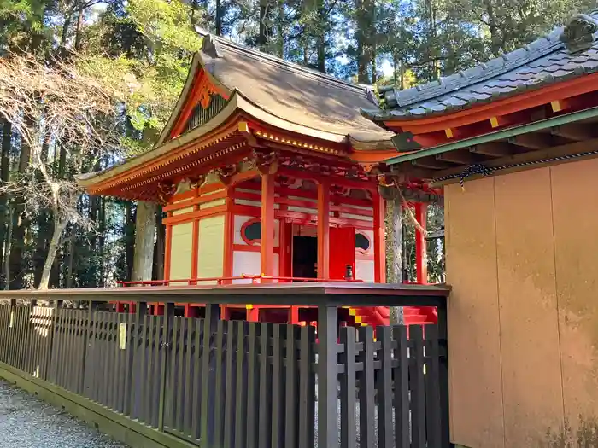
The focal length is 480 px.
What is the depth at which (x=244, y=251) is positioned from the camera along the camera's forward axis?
8.15m

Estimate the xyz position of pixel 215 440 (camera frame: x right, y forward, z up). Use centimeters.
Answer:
(-57, 332, -149)

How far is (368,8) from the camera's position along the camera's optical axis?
18.9 metres

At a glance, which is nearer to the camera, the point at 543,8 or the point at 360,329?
the point at 360,329

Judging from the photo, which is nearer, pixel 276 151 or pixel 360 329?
pixel 360 329

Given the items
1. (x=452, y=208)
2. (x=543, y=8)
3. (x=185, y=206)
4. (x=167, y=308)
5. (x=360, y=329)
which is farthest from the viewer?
(x=543, y=8)

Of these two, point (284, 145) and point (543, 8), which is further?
point (543, 8)

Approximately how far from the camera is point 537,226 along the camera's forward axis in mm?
2816

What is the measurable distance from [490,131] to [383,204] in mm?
5681

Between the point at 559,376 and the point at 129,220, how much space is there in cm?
2106

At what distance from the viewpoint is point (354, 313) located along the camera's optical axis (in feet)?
23.0

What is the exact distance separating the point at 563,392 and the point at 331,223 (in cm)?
629

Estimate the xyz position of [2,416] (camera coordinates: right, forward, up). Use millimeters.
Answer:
(-3282, 5336, -2135)

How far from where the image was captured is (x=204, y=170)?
28.4 ft

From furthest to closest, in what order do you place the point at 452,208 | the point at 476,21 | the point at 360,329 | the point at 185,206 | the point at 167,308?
1. the point at 476,21
2. the point at 185,206
3. the point at 167,308
4. the point at 452,208
5. the point at 360,329

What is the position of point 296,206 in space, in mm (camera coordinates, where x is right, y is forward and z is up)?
(-52, 8406, 313)

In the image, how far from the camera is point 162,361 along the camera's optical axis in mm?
4004

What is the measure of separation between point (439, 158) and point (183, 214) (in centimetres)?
713

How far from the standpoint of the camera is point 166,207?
10141 mm

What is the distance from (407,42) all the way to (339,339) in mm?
17872

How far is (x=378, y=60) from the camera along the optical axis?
66.8ft

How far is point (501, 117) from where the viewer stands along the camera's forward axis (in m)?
2.91

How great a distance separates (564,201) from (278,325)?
1791 millimetres
